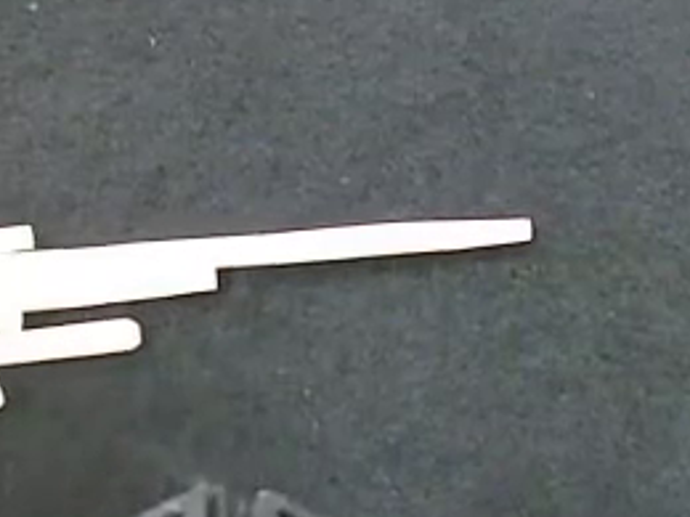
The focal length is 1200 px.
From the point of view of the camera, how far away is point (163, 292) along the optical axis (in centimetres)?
20.9

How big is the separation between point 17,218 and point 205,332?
0.043m

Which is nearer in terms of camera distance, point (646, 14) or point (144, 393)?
point (144, 393)

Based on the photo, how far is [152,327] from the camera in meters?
0.206

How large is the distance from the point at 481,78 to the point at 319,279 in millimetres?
54

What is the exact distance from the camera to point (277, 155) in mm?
225

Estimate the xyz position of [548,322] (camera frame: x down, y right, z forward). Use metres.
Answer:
(0.011, 0.035, 0.206)

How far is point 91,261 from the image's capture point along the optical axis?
212 millimetres

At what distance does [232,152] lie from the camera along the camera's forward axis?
0.226 metres

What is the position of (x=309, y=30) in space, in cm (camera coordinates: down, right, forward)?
(-4.5, -0.7, 24.2)

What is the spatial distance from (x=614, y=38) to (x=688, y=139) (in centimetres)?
2.7

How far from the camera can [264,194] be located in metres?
0.221

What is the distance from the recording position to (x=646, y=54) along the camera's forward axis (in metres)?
0.237

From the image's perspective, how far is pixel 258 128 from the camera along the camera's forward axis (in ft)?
0.750

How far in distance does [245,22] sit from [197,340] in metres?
0.072

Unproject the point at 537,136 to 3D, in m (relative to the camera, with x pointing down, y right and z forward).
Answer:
(-0.023, 0.036, 0.227)

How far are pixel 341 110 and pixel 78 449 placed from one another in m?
0.082

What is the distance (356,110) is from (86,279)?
0.200 ft

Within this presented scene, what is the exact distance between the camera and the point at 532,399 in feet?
0.652
